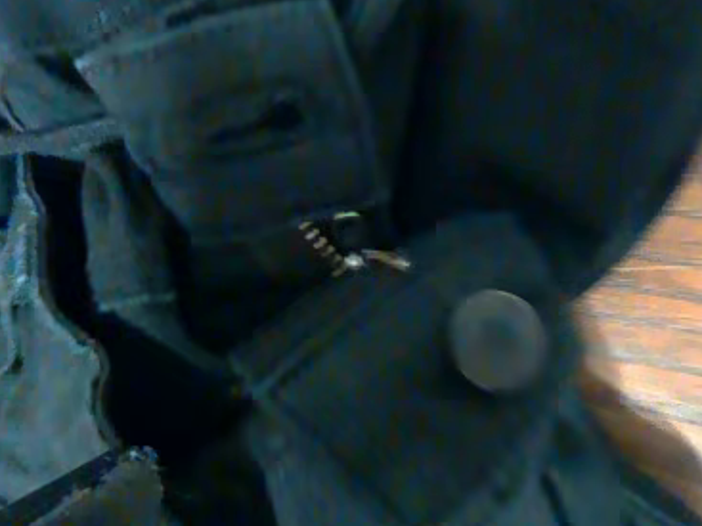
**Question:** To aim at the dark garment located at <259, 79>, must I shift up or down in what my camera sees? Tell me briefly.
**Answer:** Up, in the image.

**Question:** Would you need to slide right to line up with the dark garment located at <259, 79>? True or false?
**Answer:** False.

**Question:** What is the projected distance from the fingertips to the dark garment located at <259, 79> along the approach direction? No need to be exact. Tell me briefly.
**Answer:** 45 mm ahead.

